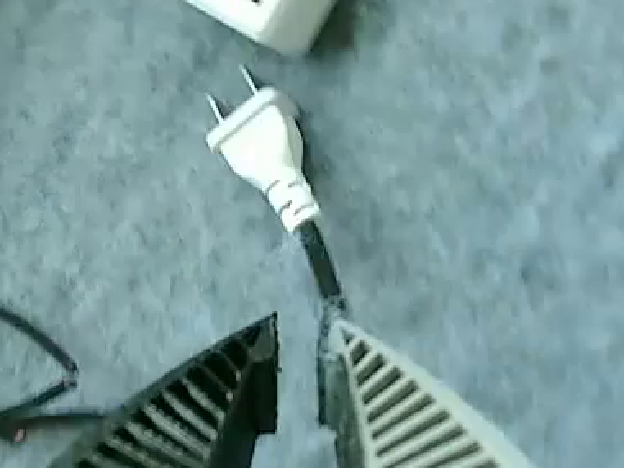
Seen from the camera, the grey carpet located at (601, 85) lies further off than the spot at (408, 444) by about 2.7 inches.
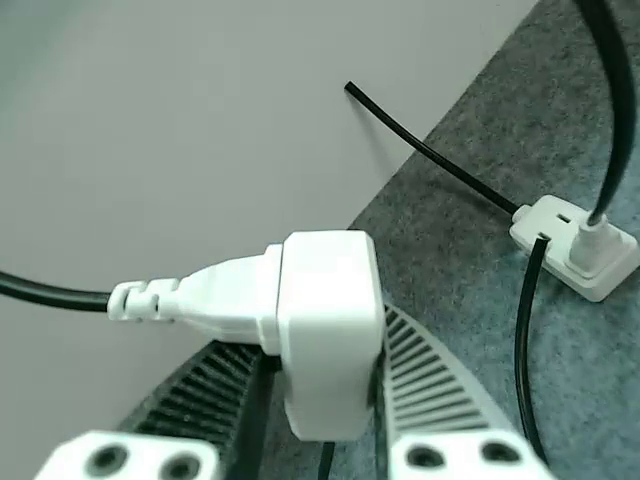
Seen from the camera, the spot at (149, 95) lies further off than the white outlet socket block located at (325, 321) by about 4.9 inches.
